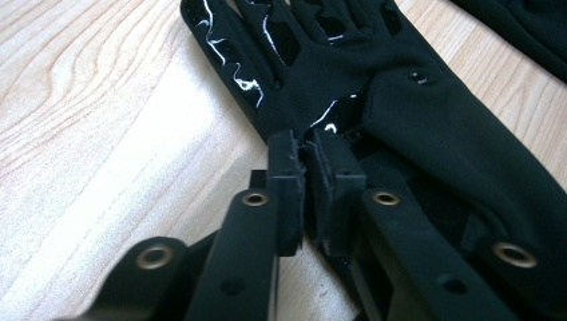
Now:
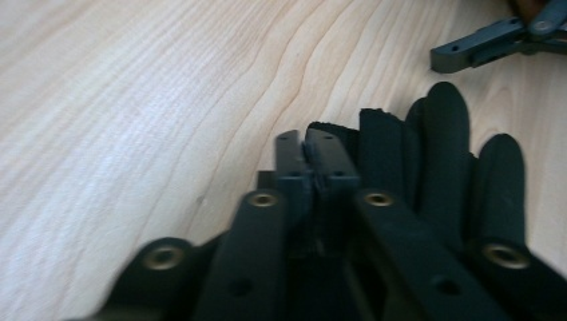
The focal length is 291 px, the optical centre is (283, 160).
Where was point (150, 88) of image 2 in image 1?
out of view
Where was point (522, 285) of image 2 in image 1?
on the gripper
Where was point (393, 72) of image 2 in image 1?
out of view
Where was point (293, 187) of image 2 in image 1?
on the gripper
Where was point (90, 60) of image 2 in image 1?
out of view
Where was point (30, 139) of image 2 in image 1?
out of view
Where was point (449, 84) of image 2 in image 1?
out of view
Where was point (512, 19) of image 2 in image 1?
moved
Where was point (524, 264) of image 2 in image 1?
on the gripper
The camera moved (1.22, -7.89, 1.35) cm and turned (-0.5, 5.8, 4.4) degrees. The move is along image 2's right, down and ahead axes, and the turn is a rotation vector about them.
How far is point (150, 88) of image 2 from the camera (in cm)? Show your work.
Same point in image 1: out of view, so can't triangulate
Depth ≈ 13.1 cm
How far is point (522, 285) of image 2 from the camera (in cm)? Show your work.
Same point in image 1: it moves with the camera, so can't triangulate
Depth ≈ 5.2 cm
